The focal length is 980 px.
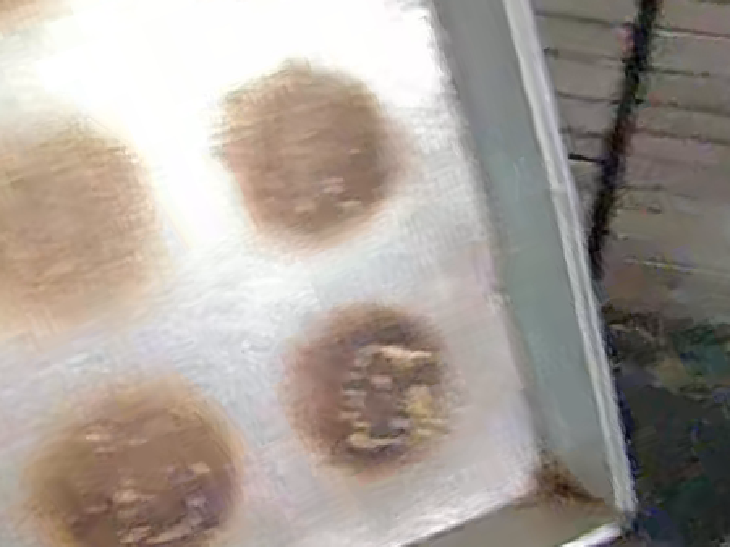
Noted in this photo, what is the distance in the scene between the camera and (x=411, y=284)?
476 millimetres

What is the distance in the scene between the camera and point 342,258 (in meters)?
0.467

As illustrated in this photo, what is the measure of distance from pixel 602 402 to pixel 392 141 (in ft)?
0.514

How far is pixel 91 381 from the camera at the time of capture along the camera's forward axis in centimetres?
43.9

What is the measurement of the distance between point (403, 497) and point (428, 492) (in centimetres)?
1.3

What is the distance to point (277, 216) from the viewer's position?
458 mm

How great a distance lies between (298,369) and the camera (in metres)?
0.463

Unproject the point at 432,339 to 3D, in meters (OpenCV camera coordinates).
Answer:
(0.034, 0.033, 0.480)

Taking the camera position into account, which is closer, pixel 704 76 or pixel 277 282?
pixel 277 282

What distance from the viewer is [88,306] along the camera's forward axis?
0.439 metres

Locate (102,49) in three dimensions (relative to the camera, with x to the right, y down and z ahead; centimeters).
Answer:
(-11.0, -9.3, 43.4)

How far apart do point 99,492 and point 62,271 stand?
0.325ft

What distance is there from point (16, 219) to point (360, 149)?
15.3 cm

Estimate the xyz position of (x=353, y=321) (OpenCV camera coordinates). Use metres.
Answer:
(-0.005, 0.023, 0.470)

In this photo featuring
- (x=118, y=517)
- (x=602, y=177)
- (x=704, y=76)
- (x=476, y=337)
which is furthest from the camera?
(x=602, y=177)

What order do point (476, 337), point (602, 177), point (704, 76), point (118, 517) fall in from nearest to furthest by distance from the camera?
point (118, 517), point (476, 337), point (704, 76), point (602, 177)

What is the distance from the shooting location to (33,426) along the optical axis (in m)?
0.432

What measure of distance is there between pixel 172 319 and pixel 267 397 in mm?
56

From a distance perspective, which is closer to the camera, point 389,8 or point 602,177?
point 389,8

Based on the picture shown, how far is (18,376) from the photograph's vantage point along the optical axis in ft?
1.412

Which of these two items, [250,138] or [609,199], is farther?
[609,199]

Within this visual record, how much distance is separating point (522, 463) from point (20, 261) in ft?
0.835

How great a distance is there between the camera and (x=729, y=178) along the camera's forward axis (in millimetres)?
1379
